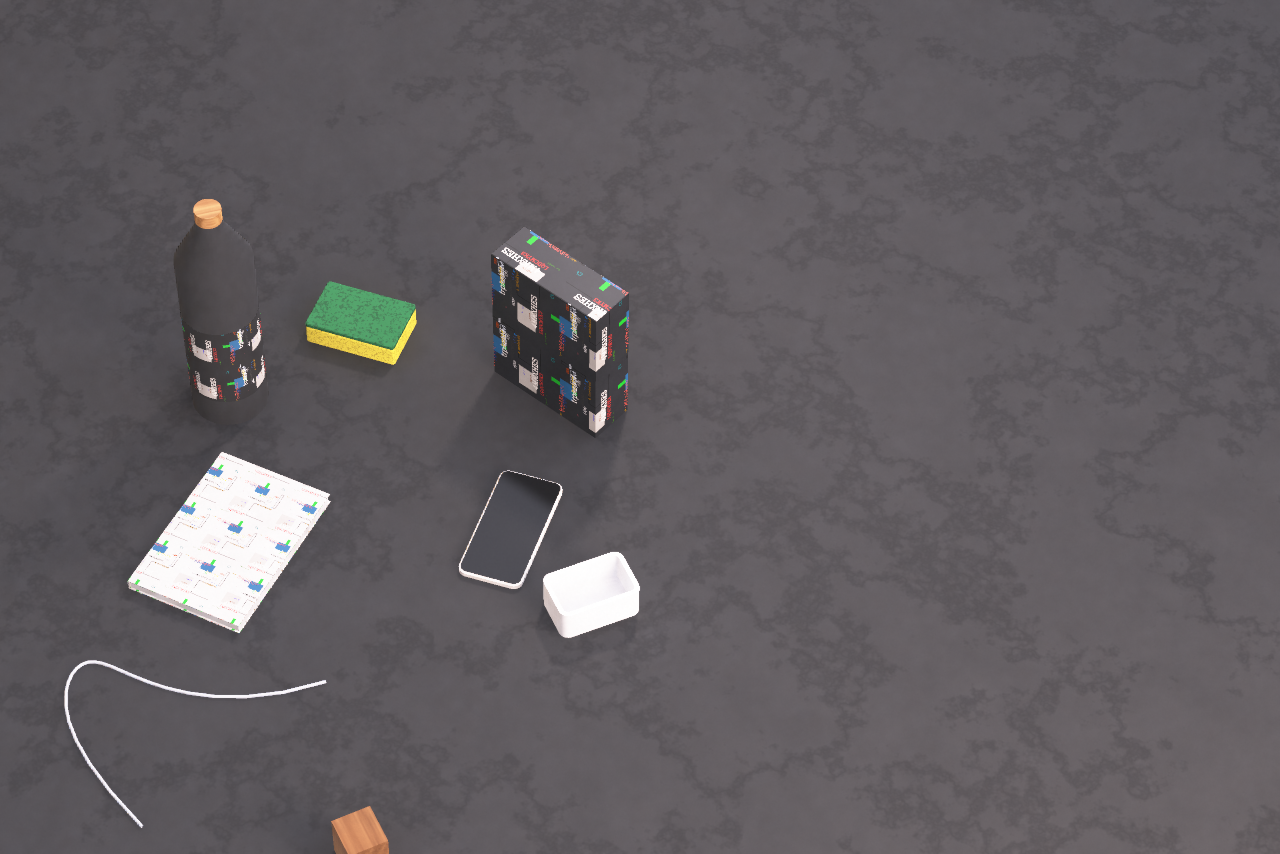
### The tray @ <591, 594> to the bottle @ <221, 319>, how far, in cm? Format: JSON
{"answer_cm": 51}

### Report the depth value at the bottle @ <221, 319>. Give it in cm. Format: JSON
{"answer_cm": 368}

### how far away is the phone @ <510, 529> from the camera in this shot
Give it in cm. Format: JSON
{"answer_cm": 372}

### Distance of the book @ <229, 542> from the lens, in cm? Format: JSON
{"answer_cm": 369}

